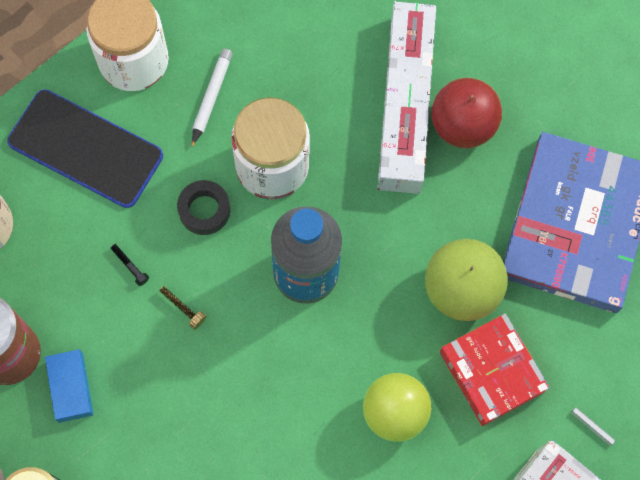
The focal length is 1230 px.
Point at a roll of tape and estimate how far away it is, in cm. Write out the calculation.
Location: (198, 192)
Opposite edges: (203, 180), (203, 234)
Size in the image = 234 - 180 = 54 px
Real size: about 5.8 cm
Depth = focal length * real size / size in the image = 1230 * 5.8 / 54 = 132.1 cm
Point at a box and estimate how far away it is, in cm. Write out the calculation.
Location: (407, 98)
Opposite edges: (385, 95), (429, 99)
Size in the image = sqrt((429 - 385)^2 + (99 - 95)^2) = 44 px
Real size: about 4.6 cm
Depth = focal length * real size / size in the image = 1230 * 4.6 / 44 = 128.6 cm
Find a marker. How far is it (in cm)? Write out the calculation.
Location: (211, 94)
Opposite edges: (192, 146), (228, 49)
Size in the image = sqrt((228 - 192)^2 + (146 - 49)^2) = 103 px
Real size: about 11.6 cm
Depth = focal length * real size / size in the image = 1230 * 11.6 / 103 = 138.5 cm
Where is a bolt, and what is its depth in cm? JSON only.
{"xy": [130, 266], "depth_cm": 126.6}
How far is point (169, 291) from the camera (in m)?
1.26
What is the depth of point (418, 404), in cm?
117.8
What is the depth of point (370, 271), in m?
1.28
